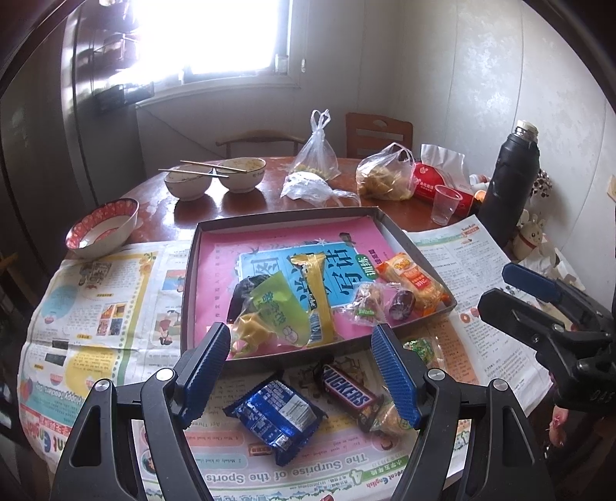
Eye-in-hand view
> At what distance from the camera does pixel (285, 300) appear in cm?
24.2
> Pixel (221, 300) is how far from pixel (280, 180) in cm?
39.9
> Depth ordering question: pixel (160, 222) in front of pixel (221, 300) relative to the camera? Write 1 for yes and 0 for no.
0
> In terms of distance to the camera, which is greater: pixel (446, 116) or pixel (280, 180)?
pixel (446, 116)
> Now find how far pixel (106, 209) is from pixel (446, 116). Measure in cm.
136.6
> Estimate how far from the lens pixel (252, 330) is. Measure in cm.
20.5
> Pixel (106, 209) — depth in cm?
37.1
